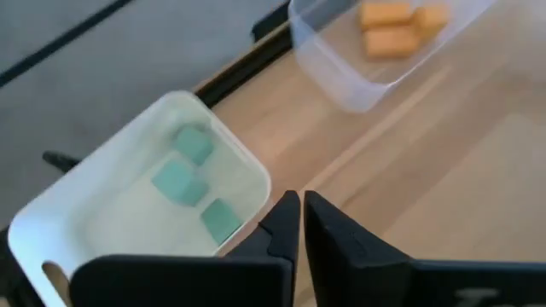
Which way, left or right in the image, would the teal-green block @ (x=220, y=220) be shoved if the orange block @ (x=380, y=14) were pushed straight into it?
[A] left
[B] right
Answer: A
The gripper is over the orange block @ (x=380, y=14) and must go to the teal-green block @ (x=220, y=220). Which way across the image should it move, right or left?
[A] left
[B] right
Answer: A
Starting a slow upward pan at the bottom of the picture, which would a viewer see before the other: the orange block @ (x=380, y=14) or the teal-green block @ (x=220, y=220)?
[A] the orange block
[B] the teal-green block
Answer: B
